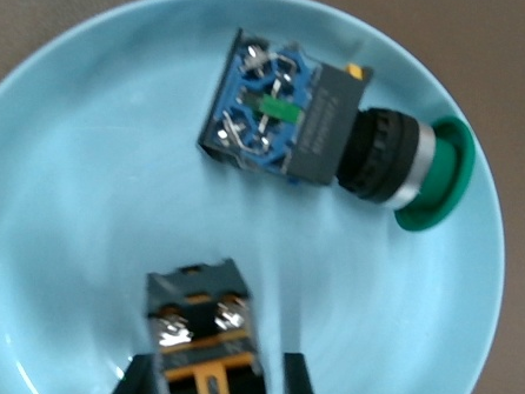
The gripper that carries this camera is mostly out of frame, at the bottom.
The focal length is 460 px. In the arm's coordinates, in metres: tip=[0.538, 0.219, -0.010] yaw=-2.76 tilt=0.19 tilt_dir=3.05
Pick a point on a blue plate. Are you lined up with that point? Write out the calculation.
Blue plate: at (75, 188)
Where the gripper would land: (219, 378)
Gap right in the image: about -0.044 m
Gap up in the image: about 0.070 m
Image right, in the arm's axes = (cos(yaw), sin(yaw)) = (cos(-2.76), sin(-2.76)) = (-0.928, -0.372)
Image up, in the arm's axes = (-sin(yaw), cos(yaw)) = (0.372, -0.928)
Move = gap right * image right + gap up * image up = -0.044 * (-0.928, -0.372) + 0.070 * (0.372, -0.928) = (0.067, -0.049) m
Goal = tip + move = (0.538, 0.219) + (0.067, -0.049) = (0.605, 0.170) m
Distance to move = sqrt(0.067^2 + (-0.049)^2) = 0.083 m
Lined up (within 0.02 m)? 0.083 >= 0.02, so no
